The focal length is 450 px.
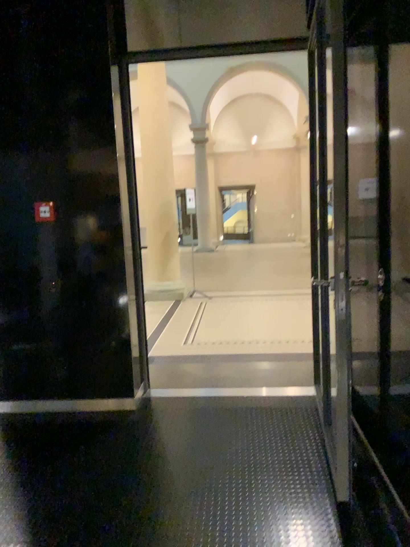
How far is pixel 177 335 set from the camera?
4.93 m

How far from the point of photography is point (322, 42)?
8.32 feet

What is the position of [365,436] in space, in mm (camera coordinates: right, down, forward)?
(953, 996, 2693)

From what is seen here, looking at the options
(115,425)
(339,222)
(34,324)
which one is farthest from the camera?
(34,324)

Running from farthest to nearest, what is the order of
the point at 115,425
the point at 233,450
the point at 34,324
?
the point at 34,324, the point at 115,425, the point at 233,450

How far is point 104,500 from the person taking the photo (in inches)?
92.5

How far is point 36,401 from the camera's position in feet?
11.0

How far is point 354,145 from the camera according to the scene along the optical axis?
262 centimetres

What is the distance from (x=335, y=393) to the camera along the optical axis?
2074mm

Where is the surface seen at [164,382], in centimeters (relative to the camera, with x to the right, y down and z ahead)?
(-34, 97, 386)

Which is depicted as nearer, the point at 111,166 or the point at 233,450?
the point at 233,450

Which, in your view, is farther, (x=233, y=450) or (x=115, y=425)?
(x=115, y=425)

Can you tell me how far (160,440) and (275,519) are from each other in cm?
96

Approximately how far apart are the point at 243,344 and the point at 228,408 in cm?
139

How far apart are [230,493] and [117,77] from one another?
8.70 ft

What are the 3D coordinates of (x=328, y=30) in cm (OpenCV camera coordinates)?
(69, -131, 250)

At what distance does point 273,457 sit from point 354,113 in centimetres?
206

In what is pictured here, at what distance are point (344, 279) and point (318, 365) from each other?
1463mm

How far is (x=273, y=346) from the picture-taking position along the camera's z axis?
4516 millimetres

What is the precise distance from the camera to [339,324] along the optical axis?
204 cm

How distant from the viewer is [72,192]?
3141 millimetres

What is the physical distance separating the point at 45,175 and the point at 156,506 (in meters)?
2.19

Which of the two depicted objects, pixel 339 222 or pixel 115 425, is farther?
pixel 115 425
